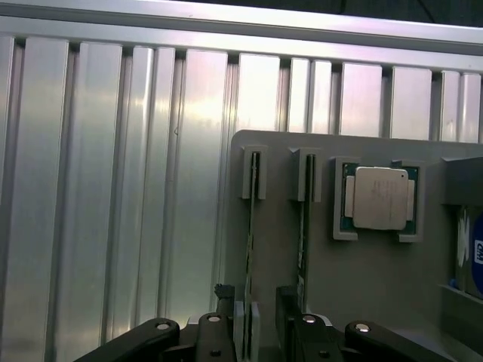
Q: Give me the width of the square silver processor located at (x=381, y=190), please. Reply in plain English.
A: 3.9 cm or so.
